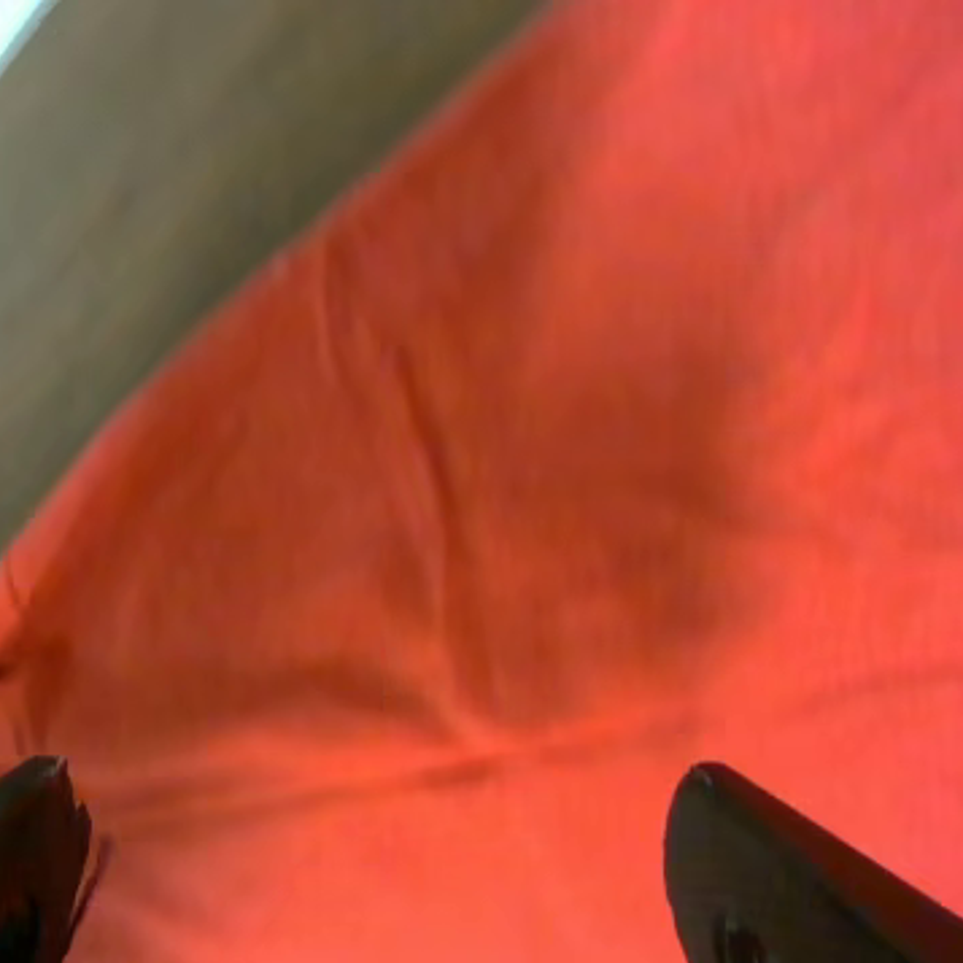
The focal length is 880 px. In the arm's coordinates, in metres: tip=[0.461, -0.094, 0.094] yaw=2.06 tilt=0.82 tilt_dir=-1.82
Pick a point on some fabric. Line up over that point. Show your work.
Fabric: pixel (694, 449)
Where the gripper would land: (689, 693)
Gap right in the image ≈ 0.003 m
Gap up in the image ≈ 0.048 m
Image right, in the arm's axes = (cos(yaw), sin(yaw)) = (cos(2.06), sin(2.06)) = (-0.470, 0.883)
Image up, in the arm's axes = (-sin(yaw), cos(yaw)) = (-0.883, -0.470)
Move = gap right × image right + gap up × image up = 0.003 × (-0.470, 0.883) + 0.048 × (-0.883, -0.470) = (-0.044, -0.020) m
Goal = tip + move = (0.461, -0.094) + (-0.044, -0.020) = (0.417, -0.114) m
Distance to move = √((-0.044)² + (-0.020)²) = 0.048 m
Already lined up (within 0.02 m)? 0.048 ≥ 0.02, so no
